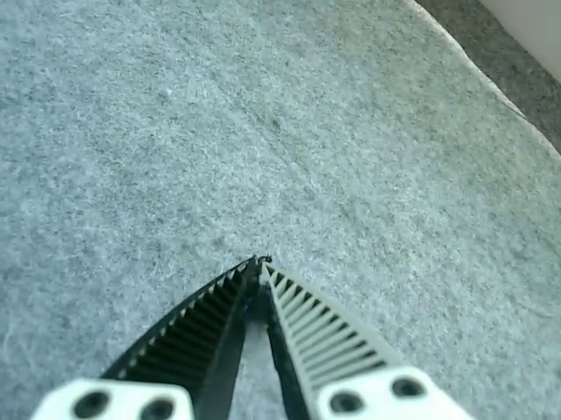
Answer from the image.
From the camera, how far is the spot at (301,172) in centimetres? The spot at (301,172) sits about 21.5 centimetres away.
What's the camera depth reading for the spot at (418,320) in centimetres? Depth: 20.4 centimetres.
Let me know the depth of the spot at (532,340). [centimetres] It's roughly 22.7 centimetres from the lens.
